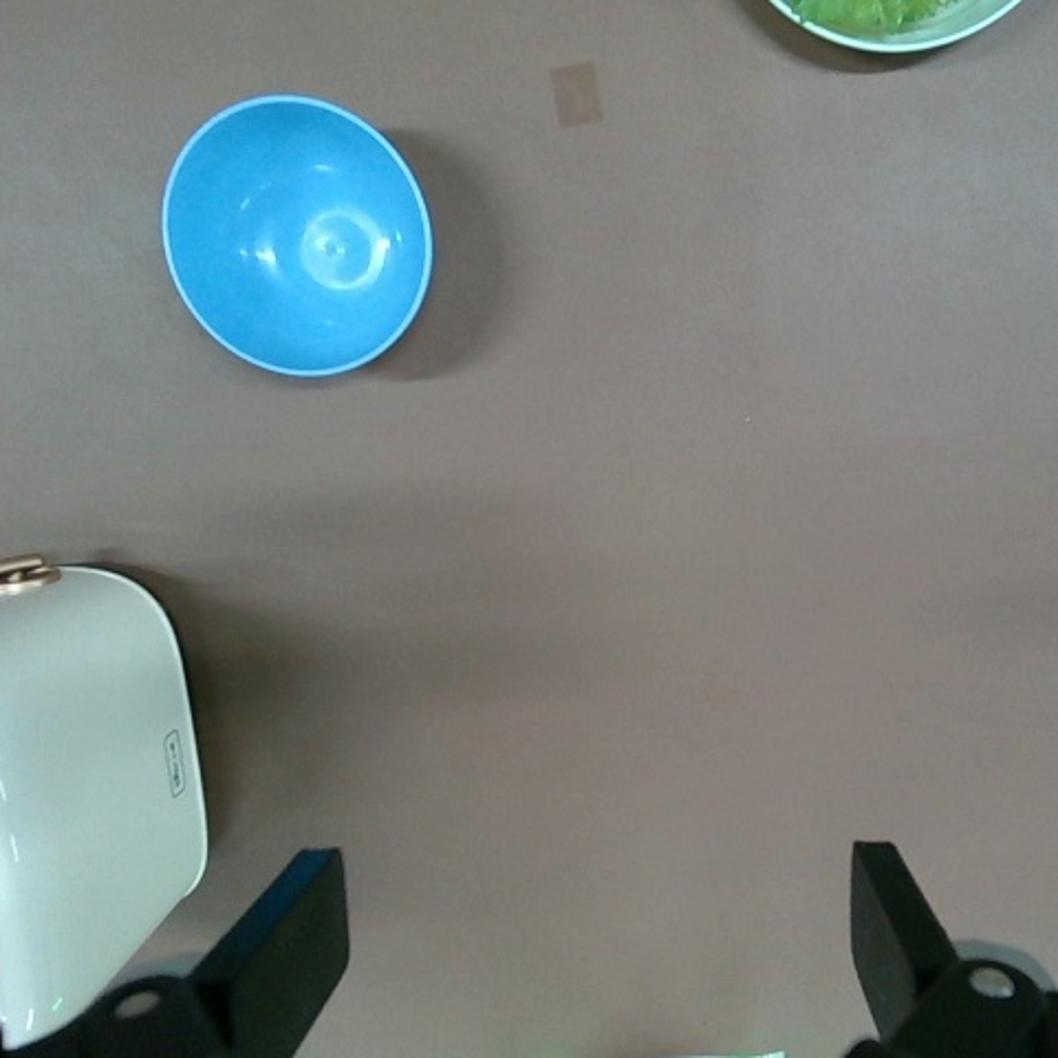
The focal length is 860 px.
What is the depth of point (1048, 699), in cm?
54.8
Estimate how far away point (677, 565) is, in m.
0.525
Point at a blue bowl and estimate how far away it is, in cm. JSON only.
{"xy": [294, 219], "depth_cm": 46.6}
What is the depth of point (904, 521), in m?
0.519
